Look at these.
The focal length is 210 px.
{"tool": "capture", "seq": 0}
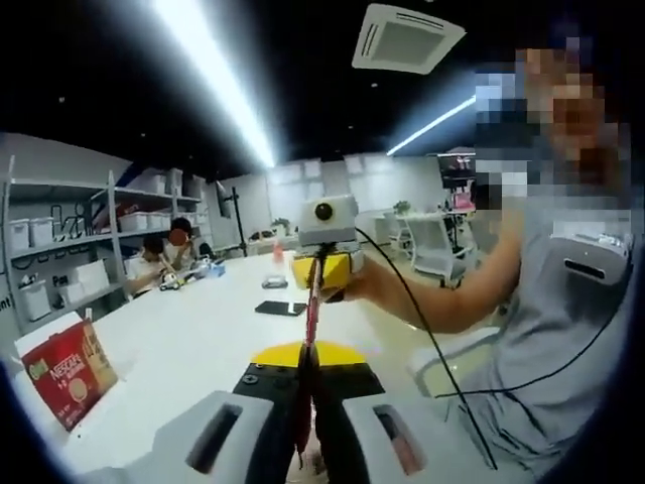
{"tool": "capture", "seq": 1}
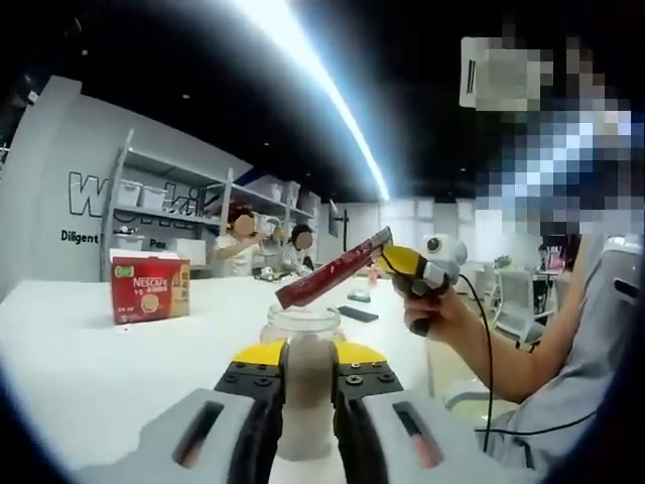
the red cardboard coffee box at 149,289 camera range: 0.41 m
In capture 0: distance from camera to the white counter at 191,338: 0.50 m
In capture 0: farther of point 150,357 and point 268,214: point 268,214
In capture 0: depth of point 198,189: 4.17 m
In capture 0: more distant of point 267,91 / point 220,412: point 267,91
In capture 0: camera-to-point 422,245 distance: 1.87 m
